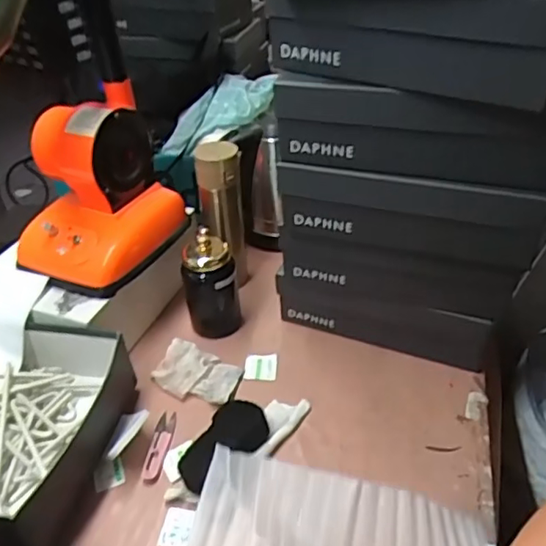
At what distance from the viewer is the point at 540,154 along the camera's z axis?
557 mm

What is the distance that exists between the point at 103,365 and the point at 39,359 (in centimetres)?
8.7

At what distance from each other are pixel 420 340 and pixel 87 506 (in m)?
0.463

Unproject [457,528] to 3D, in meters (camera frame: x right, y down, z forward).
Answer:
(0.151, 0.209, 0.473)

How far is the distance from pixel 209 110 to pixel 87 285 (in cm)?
40.1

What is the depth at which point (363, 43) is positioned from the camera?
1.836 feet

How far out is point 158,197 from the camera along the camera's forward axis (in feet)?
2.763

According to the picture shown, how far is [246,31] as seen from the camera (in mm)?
1119

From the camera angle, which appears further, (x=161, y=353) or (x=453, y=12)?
(x=161, y=353)

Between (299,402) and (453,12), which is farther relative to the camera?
(299,402)

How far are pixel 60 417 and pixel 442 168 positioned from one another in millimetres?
552

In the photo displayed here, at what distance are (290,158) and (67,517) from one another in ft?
1.549

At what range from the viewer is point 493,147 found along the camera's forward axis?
573mm

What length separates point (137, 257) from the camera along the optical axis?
0.830 meters

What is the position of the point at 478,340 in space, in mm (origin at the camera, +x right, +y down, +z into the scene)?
(265, 87, 745)

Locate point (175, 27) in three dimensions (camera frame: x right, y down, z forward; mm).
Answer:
(-175, -441, 1042)

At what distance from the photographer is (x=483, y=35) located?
0.500 metres

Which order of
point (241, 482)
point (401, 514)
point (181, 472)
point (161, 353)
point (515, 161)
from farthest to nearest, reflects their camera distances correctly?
1. point (161, 353)
2. point (181, 472)
3. point (515, 161)
4. point (241, 482)
5. point (401, 514)

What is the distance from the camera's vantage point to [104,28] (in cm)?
72.7

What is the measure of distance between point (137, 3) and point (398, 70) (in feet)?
2.166

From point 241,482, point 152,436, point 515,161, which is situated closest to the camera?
point 241,482

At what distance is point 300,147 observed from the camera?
653 millimetres

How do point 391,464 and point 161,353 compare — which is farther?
point 161,353
